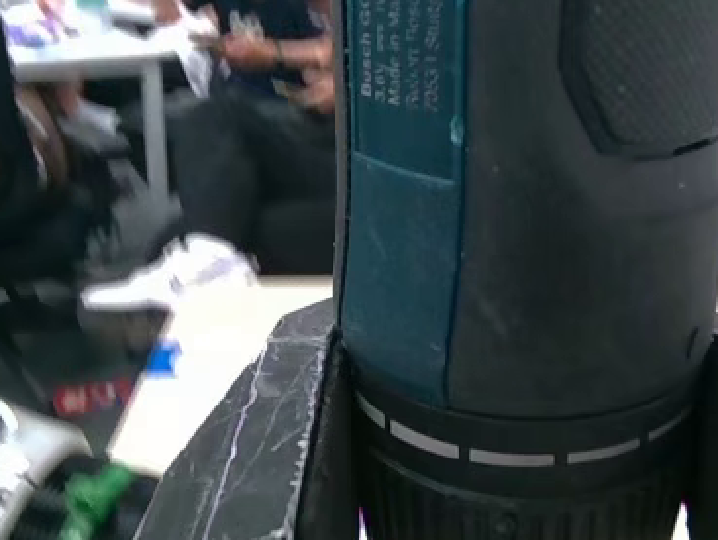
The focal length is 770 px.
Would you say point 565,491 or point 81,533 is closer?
point 565,491

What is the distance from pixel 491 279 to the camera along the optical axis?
0.064 m

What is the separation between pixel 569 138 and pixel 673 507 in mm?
46

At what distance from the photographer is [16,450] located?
0.985ft

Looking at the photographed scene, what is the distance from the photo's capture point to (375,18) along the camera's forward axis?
62 mm

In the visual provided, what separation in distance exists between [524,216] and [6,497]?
276 mm

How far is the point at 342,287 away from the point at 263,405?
0.014 m

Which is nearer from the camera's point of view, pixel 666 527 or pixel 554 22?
pixel 554 22

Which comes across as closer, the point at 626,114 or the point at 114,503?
the point at 626,114

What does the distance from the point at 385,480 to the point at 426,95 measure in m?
0.040

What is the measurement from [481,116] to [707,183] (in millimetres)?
22

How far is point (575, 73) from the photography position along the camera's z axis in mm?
58

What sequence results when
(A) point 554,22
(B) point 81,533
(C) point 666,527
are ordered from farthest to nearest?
(B) point 81,533
(C) point 666,527
(A) point 554,22

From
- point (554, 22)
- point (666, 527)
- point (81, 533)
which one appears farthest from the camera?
point (81, 533)

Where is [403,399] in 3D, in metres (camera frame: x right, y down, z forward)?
(0.004, 0.012, 0.073)

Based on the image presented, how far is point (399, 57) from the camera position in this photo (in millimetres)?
62

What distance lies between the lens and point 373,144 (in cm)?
6.6

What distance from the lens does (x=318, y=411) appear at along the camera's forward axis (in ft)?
0.226

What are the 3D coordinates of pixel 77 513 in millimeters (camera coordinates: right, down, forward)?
(-96, 84, 285)

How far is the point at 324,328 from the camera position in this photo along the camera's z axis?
82mm

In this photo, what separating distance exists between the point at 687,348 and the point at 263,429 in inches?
1.54

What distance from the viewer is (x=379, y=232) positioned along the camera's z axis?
69 mm

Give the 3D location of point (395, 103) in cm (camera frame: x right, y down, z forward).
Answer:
(0.3, -1.4, 6.3)
